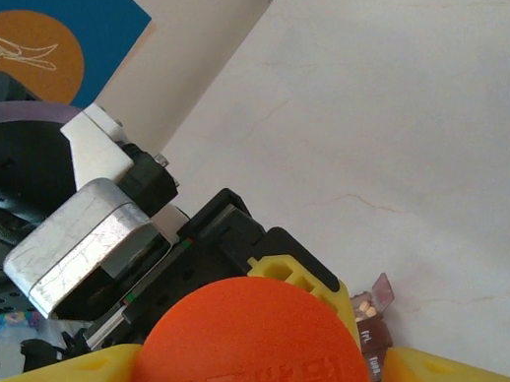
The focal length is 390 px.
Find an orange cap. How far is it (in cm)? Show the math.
Position in the image: (249, 372)
Edges: (134, 369), (365, 369)
Apparent size = 365 - 134 = 231 px
Real size ≈ 4.7 cm
Distance = focal length × real size / apparent size = 390 × 4.7 / 231 = 7.9 cm
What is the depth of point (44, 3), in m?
0.59
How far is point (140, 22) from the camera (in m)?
0.68
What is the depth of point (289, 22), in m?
0.67
